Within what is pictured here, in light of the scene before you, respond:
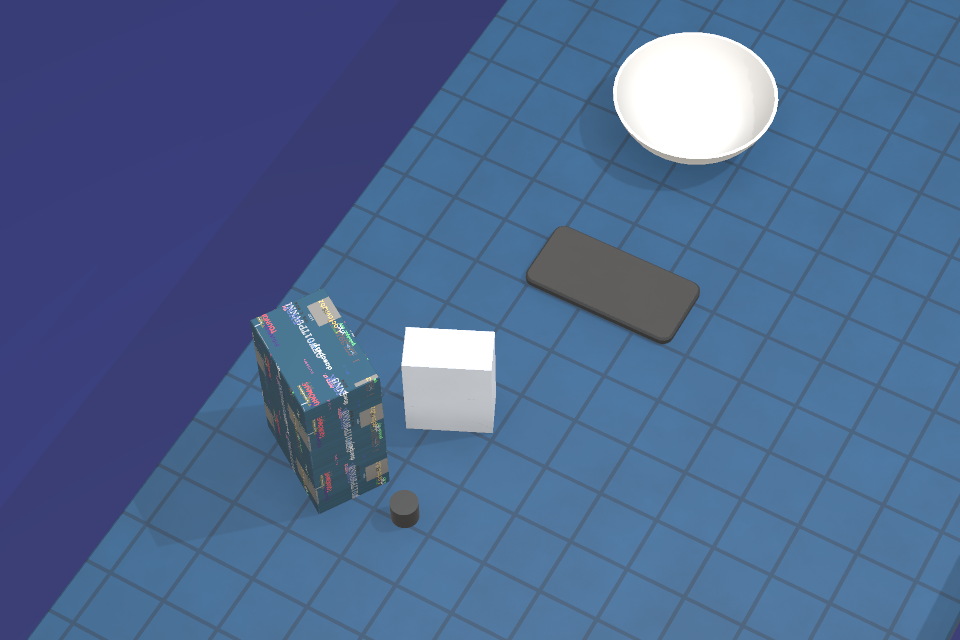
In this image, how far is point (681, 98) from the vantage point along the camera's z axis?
6.997 ft

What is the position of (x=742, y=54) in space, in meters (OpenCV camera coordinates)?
(0.238, -0.241, 2.115)

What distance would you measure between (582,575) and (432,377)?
19.8 centimetres

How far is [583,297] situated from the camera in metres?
2.004

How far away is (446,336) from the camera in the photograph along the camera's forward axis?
1.877m

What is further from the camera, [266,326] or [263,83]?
[263,83]

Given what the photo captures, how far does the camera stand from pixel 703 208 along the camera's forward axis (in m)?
2.066

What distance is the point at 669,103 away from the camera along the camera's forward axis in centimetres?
212.9

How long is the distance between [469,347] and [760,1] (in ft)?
1.766

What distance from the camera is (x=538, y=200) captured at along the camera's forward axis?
2.074 metres

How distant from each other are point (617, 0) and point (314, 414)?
2.050 feet

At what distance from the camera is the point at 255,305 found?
2774 millimetres

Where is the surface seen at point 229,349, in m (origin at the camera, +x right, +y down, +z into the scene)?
(-0.294, 0.035, 2.739)

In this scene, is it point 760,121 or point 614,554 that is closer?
point 614,554

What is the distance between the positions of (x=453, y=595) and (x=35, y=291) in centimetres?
109.7

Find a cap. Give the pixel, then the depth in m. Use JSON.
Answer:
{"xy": [404, 508], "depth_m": 1.874}

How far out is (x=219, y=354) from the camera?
8.974ft

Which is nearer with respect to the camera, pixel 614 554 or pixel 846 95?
pixel 614 554
